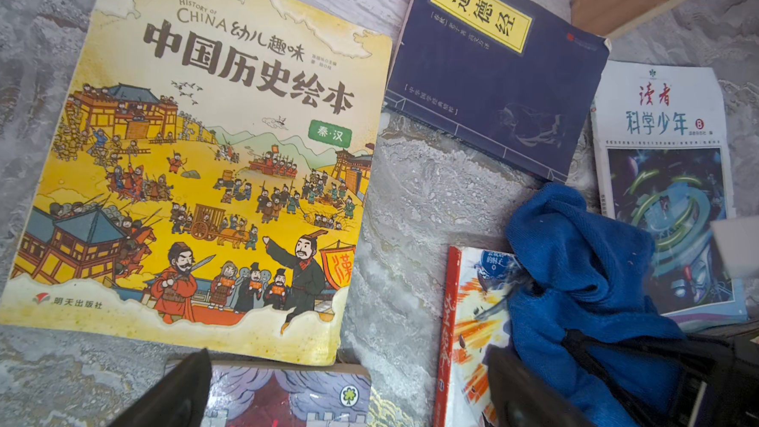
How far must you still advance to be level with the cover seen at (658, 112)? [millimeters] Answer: roughly 248 mm
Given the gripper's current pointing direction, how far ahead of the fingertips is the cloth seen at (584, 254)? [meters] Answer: roughly 0.113 m
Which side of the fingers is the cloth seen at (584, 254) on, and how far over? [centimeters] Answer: 17.6 cm right
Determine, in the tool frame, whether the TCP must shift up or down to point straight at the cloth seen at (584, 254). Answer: down
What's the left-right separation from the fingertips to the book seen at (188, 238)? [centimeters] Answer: 10.1 cm left
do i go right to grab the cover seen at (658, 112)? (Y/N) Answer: Y
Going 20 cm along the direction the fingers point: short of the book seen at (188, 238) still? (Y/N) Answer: N
